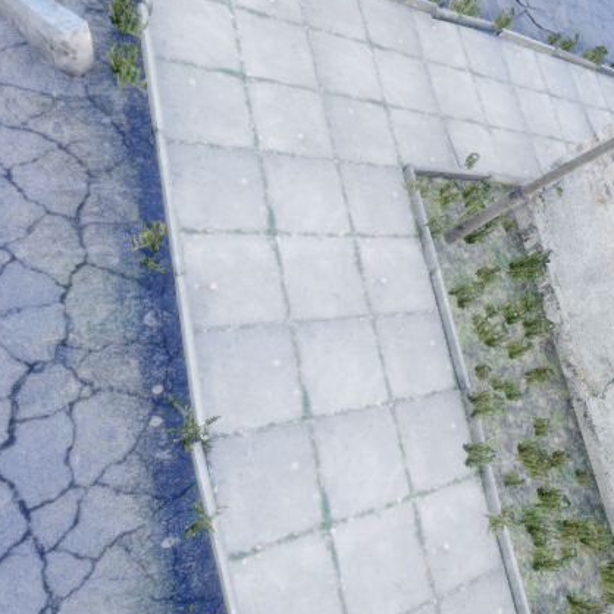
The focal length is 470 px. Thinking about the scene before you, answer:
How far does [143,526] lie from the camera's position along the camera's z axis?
383 centimetres

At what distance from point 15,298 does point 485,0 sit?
9087 millimetres

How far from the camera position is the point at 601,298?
18.9 feet

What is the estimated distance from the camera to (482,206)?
20.5ft

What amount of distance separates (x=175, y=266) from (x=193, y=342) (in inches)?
28.8

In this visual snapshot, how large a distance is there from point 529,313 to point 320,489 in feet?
13.1

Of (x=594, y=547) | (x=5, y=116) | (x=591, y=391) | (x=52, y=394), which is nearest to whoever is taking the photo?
(x=52, y=394)

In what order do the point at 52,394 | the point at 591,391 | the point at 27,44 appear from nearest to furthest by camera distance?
the point at 52,394
the point at 27,44
the point at 591,391

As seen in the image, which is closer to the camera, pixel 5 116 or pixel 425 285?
pixel 5 116

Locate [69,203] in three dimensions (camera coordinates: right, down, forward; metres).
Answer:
(-2.05, -0.90, 4.43)

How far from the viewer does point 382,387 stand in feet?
16.6

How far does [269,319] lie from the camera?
4810mm

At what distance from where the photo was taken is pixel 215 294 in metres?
4.68

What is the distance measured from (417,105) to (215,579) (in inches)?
252

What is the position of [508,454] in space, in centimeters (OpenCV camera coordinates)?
(249, 182, 547)

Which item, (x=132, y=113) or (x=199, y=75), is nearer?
(x=132, y=113)

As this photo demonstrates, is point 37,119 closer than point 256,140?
Yes

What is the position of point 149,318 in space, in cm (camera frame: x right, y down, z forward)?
(-137, 11, 437)

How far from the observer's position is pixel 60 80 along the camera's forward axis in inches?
188

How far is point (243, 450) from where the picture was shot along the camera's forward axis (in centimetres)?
430

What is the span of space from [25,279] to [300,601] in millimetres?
3555

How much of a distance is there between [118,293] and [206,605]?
2699mm

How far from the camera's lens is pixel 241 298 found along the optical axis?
477 cm
